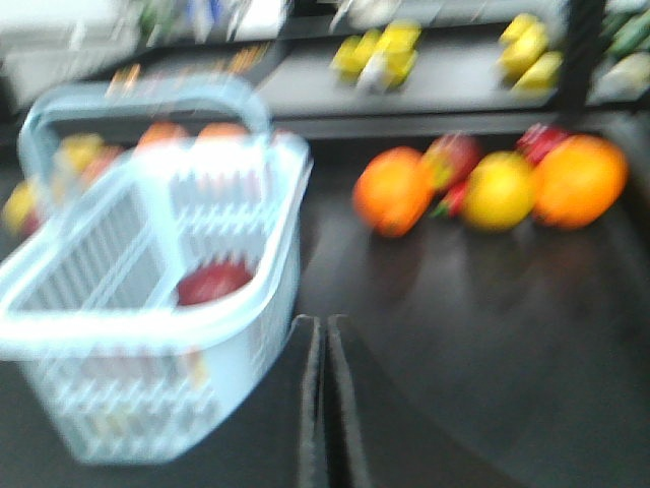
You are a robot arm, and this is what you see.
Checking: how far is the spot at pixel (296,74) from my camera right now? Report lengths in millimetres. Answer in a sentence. The depth is 1400 mm.
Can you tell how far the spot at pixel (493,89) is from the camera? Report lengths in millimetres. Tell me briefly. Estimated at 1106 mm.
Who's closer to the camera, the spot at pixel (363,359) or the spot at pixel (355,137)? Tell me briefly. The spot at pixel (363,359), I think.
